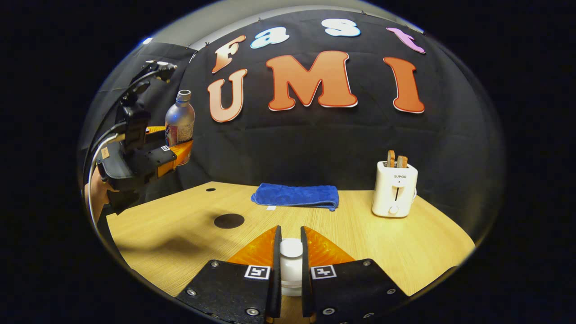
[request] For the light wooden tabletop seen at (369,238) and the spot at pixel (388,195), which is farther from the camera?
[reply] the spot at pixel (388,195)
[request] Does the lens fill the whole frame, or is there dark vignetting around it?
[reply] There is heavy black vignetting around a round fisheye view.
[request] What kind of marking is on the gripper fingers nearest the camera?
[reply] black and white square tags
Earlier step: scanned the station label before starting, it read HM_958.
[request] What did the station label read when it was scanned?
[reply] HM_958
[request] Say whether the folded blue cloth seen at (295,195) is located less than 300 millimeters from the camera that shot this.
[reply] no
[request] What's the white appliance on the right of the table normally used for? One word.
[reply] Toasting
